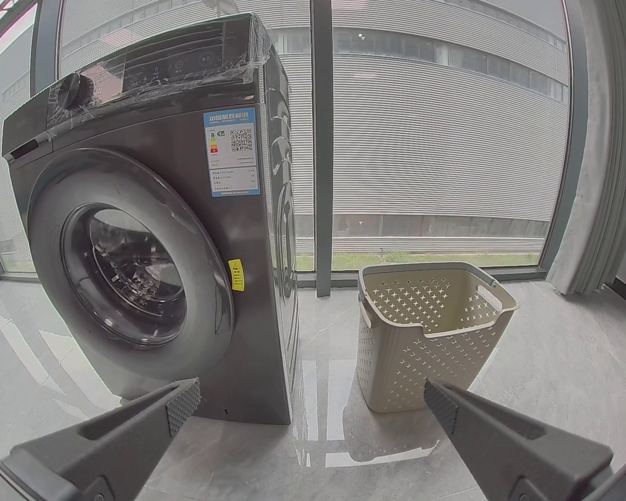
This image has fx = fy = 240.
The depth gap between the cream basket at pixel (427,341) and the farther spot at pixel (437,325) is 29.6 cm.
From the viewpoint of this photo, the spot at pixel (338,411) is 60.2 cm away.
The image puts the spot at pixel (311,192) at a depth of 99.6 cm.
